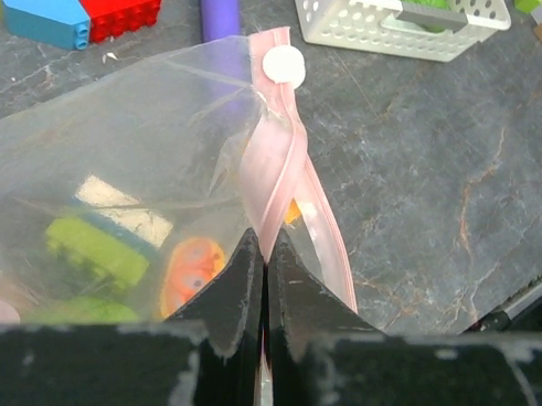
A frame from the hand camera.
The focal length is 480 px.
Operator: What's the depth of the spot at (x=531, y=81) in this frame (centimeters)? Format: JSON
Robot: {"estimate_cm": 59.7}
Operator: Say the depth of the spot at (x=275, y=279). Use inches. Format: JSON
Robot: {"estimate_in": 4.1}
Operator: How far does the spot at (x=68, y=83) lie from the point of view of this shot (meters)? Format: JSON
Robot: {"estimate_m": 0.357}
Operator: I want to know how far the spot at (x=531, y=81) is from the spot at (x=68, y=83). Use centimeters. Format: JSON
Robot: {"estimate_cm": 54.5}
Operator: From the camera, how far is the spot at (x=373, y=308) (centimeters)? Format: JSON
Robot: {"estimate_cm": 39.6}
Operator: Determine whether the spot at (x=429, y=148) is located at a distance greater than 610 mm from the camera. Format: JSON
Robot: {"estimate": false}
